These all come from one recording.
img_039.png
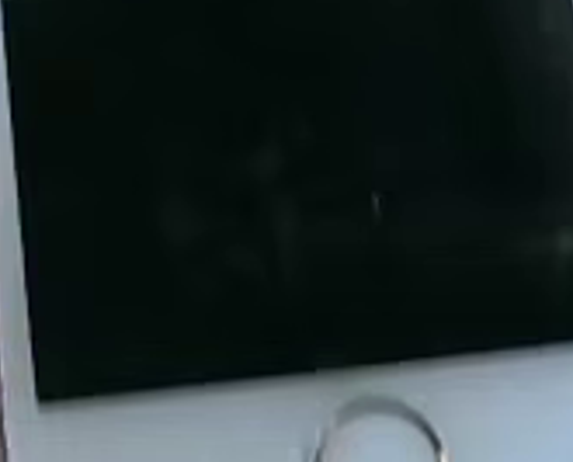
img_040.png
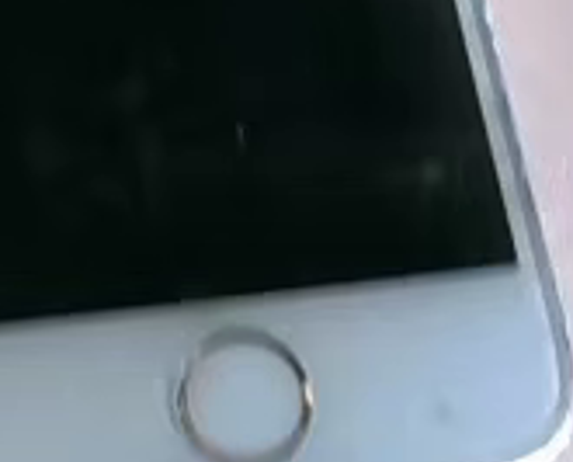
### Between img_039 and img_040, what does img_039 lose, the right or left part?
right

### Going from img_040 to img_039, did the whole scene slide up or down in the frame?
down

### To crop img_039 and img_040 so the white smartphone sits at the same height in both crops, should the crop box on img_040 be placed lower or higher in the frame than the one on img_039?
higher

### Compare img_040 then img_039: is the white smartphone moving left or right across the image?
right

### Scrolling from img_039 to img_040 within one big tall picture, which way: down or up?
down

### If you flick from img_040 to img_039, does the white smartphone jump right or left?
right

